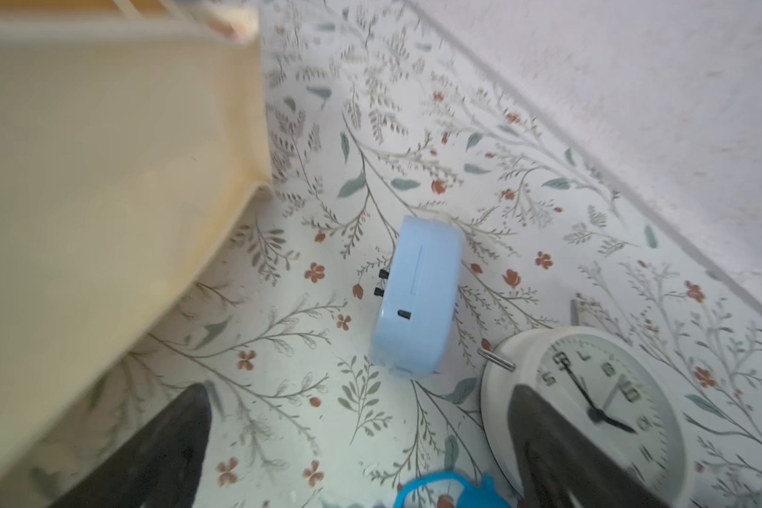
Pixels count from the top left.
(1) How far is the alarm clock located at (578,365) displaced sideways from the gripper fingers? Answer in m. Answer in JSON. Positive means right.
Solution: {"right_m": 0.146}
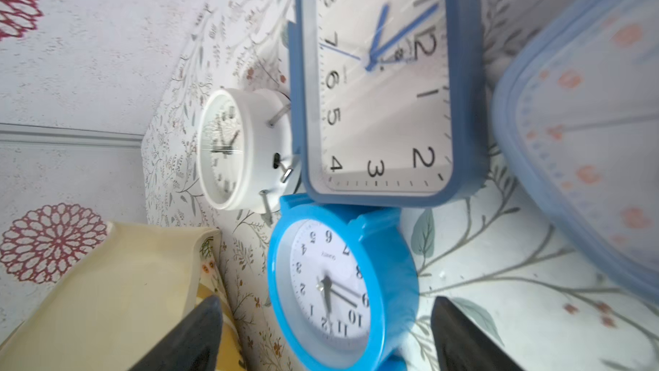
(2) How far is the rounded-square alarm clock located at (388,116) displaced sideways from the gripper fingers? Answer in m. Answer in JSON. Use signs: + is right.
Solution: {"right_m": 0.032}
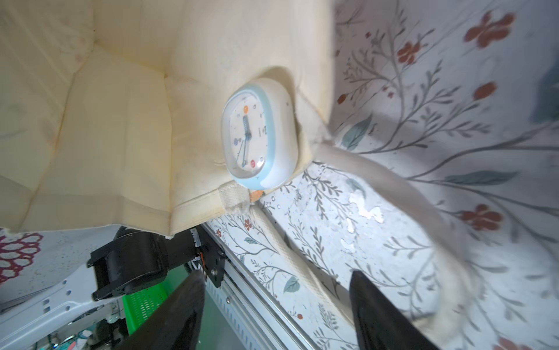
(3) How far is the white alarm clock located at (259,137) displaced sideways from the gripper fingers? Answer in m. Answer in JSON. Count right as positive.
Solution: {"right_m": -0.015}
